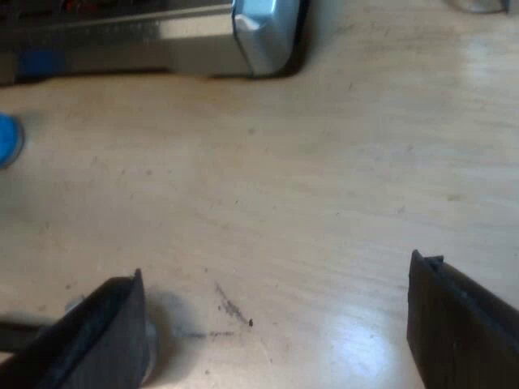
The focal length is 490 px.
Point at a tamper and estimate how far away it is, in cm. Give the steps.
Position in the image: (8, 138)
Opposite edges: (12, 116), (12, 162)
Size in the image = 162 - 116 = 46 px
Real size ~ 3.9 cm
Distance from the camera = focal length * real size / size in the image = 490 * 3.9 / 46 = 41.5 cm
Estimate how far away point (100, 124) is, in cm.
39.2
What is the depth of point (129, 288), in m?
0.104
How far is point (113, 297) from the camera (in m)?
0.099
